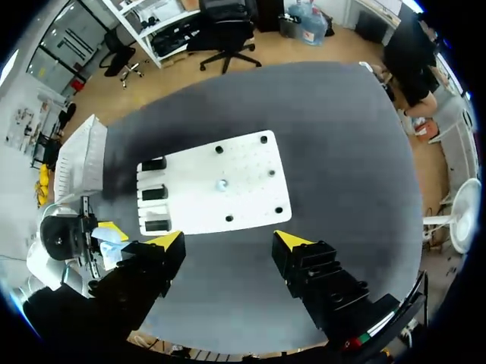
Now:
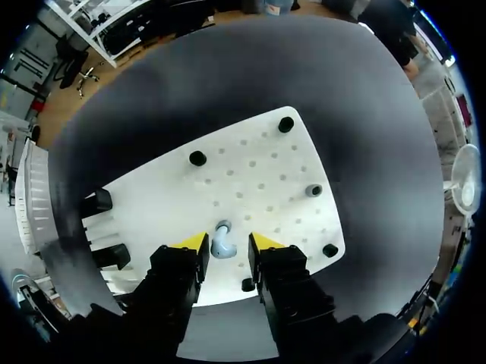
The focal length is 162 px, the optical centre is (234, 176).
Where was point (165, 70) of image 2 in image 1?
[208, 98]
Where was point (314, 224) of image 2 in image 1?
[271, 192]
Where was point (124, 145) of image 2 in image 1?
[179, 137]
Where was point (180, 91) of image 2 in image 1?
[216, 114]
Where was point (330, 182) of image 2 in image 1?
[286, 173]
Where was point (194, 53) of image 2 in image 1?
[226, 90]
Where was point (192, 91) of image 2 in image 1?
[222, 115]
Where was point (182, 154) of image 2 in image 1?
[212, 147]
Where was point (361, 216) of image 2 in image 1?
[307, 199]
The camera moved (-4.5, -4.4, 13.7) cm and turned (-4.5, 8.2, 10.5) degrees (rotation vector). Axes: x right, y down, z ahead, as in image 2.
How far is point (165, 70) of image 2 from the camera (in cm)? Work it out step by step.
In image 1: (208, 98)
Lens distortion: too large to triangulate
Estimated depth ≈ 15.9 cm
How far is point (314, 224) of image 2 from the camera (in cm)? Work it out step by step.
In image 1: (271, 192)
Lens distortion: too large to triangulate
Estimated depth ≈ 12.5 cm
